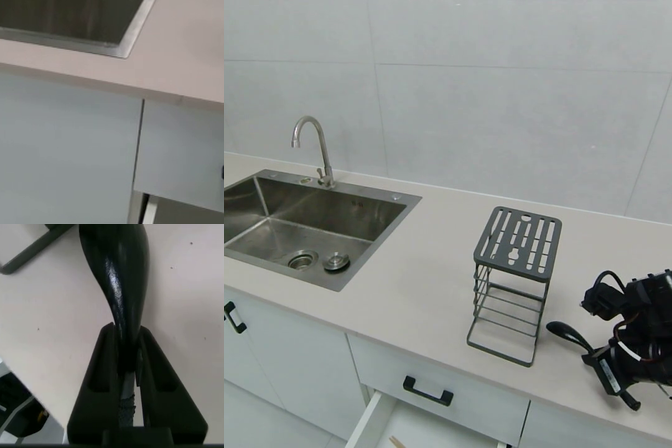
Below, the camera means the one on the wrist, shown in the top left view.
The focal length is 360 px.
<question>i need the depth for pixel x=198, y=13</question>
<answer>27.3 inches</answer>
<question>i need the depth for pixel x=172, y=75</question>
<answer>20.1 inches</answer>
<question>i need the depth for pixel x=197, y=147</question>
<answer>21.3 inches</answer>
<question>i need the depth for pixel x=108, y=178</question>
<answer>24.8 inches</answer>
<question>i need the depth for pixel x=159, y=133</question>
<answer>21.4 inches</answer>
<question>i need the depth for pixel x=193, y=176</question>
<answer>22.8 inches</answer>
